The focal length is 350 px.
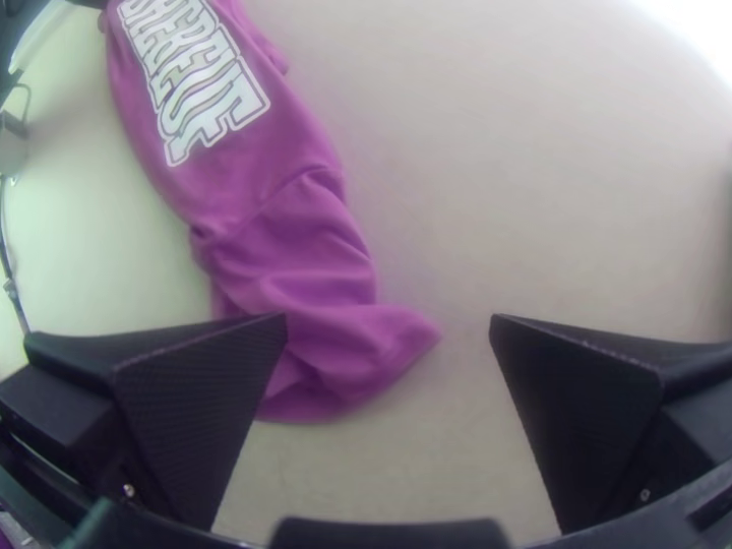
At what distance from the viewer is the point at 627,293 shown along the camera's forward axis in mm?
188

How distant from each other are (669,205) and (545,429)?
0.776 feet

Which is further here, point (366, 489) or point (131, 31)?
point (131, 31)

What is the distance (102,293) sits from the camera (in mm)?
229

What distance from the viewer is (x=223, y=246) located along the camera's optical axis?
0.191 m

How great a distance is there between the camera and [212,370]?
2.84 inches

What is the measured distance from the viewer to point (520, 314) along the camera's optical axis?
0.195 m

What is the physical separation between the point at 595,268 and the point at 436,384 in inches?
4.98

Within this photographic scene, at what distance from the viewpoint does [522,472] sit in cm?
18.2

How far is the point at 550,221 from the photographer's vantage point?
0.656 ft

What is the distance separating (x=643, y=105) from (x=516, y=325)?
271mm

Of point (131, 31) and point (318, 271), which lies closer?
point (318, 271)

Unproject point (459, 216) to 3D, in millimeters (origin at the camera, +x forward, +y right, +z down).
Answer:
(207, 57, -35)

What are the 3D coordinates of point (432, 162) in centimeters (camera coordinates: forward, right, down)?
(21.3, 4.2, -7.2)

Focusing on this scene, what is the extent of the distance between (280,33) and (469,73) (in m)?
0.166

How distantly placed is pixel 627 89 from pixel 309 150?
10.64 inches

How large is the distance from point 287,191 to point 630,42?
35.2 cm

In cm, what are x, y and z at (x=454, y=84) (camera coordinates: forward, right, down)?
(21.9, 6.3, -13.5)

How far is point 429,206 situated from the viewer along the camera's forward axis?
8.24 inches

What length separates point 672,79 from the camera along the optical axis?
200mm
